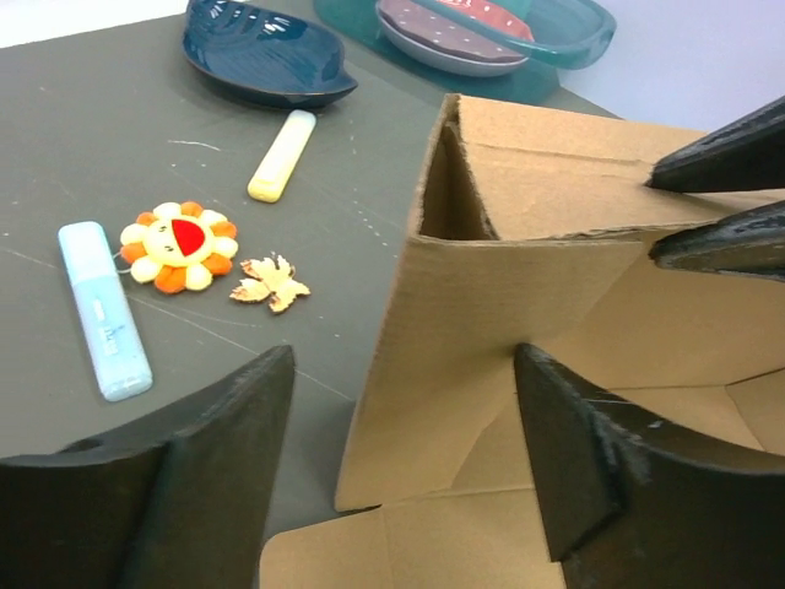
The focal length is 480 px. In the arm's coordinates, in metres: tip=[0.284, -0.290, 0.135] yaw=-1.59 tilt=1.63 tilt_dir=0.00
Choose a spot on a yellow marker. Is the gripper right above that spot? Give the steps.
Yellow marker: at (271, 177)
Spot straight below the gripper: (356, 498)
Offset right in the picture: about -0.083 m
Offset up in the picture: about 0.216 m
Picture right, in the arm's axes = (cos(yaw), sin(yaw)) = (cos(-1.59), sin(-1.59)) = (-0.019, -1.000)
Picture up, in the arm's axes = (-sin(yaw), cos(yaw)) = (1.000, -0.019)
Move = offset right * picture right + offset up * picture up = -0.083 * (-0.019, -1.000) + 0.216 * (1.000, -0.019) = (0.218, 0.079) m
Target = tip + move = (0.284, -0.290) + (0.218, 0.079) = (0.502, -0.211) m
Length of the move = sqrt(0.218^2 + 0.079^2) = 0.232 m
Lined up (within 0.02 m)? 0.232 >= 0.02, so no
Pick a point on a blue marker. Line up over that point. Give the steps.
Blue marker: at (120, 367)
Spot straight below the gripper: (356, 498)
Offset right in the picture: about -0.125 m
Offset up in the picture: about 0.048 m
Picture right, in the arm's axes = (cos(yaw), sin(yaw)) = (cos(-1.59), sin(-1.59)) = (-0.019, -1.000)
Picture up, in the arm's axes = (-sin(yaw), cos(yaw)) = (1.000, -0.019)
Move = offset right * picture right + offset up * picture up = -0.125 * (-0.019, -1.000) + 0.048 * (1.000, -0.019) = (0.050, 0.124) m
Target = tip + move = (0.284, -0.290) + (0.050, 0.124) = (0.334, -0.166) m
Length of the move = sqrt(0.050^2 + 0.124^2) = 0.134 m
Lined up to begin with (within 0.02 m)? 0.134 >= 0.02, so no
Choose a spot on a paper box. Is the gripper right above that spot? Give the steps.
Paper box: at (535, 221)
Spot straight below the gripper: (356, 498)
Offset right in the picture: about 0.022 m
Offset up in the picture: about 0.003 m
Picture right, in the arm's axes = (cos(yaw), sin(yaw)) = (cos(-1.59), sin(-1.59)) = (-0.019, -1.000)
Picture up, in the arm's axes = (-sin(yaw), cos(yaw)) = (1.000, -0.019)
Move = offset right * picture right + offset up * picture up = 0.022 * (-0.019, -1.000) + 0.003 * (1.000, -0.019) = (0.003, -0.022) m
Target = tip + move = (0.284, -0.290) + (0.003, -0.022) = (0.287, -0.312) m
Length of the move = sqrt(0.003^2 + (-0.022)^2) = 0.022 m
Lined up (within 0.02 m)? 0.022 >= 0.02, so no
